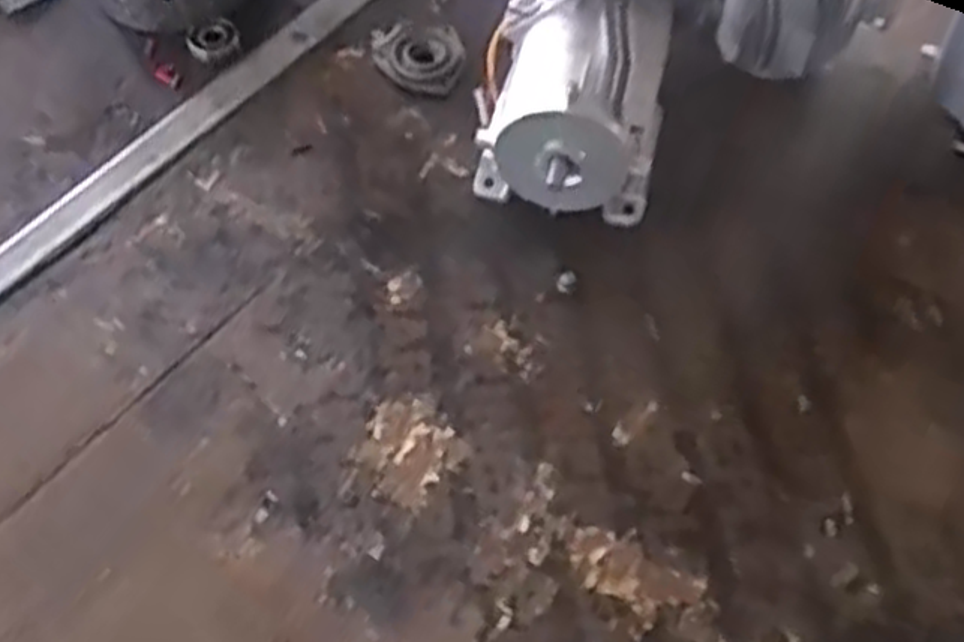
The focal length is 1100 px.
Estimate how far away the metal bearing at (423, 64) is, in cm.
85.1
